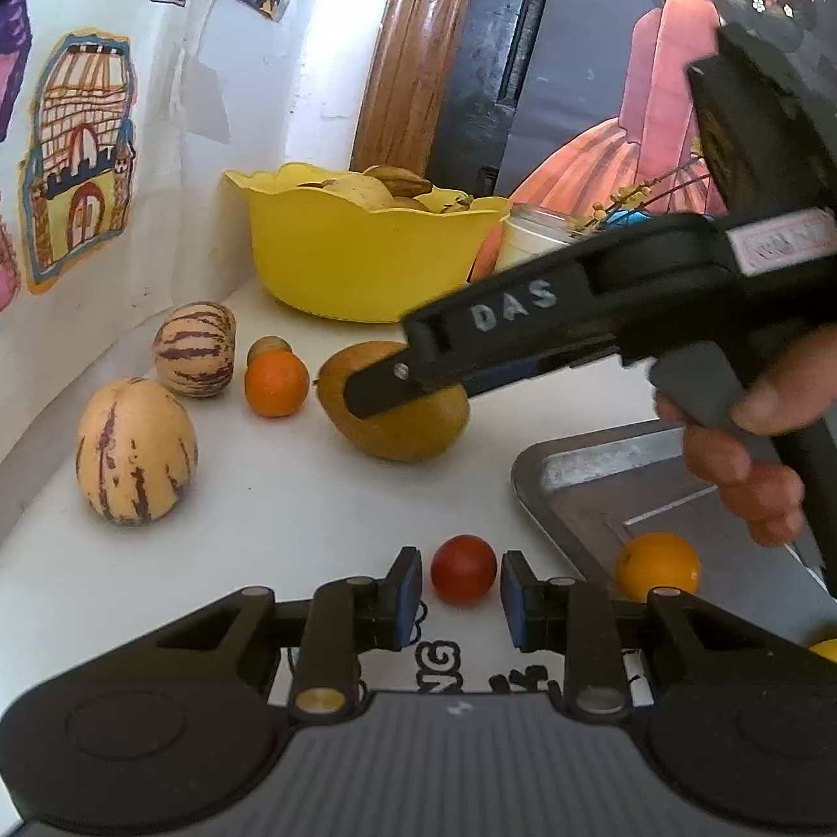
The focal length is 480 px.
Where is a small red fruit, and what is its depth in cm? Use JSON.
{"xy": [465, 562], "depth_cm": 15.4}
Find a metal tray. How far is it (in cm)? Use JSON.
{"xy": [601, 489], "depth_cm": 23.9}
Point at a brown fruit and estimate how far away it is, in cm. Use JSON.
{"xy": [415, 431], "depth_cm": 19.6}
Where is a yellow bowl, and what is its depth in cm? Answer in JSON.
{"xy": [329, 257], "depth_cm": 27.1}
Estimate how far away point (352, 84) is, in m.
0.35
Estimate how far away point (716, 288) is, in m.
0.10
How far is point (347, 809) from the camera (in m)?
0.04
